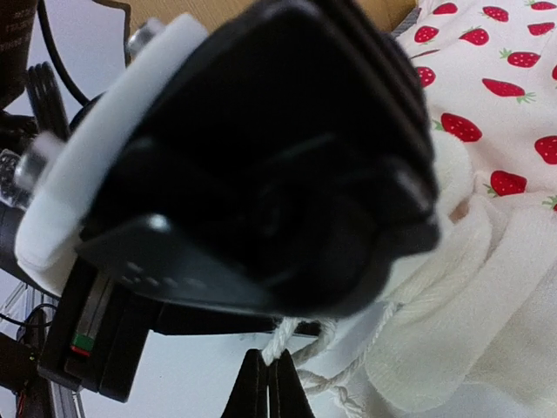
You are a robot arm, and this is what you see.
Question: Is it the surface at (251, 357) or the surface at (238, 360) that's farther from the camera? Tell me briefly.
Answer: My answer is the surface at (238, 360).

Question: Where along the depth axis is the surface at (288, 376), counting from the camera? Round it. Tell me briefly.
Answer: 7 centimetres from the camera.

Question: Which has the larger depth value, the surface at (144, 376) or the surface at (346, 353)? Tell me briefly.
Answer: The surface at (144, 376) lies farther out.

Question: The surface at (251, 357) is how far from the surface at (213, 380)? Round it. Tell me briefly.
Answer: Somewhere around 13 centimetres.

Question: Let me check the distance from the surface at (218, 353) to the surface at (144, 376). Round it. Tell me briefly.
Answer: It comes to 8 centimetres.

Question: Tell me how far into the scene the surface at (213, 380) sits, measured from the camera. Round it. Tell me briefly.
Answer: That's 19 centimetres.

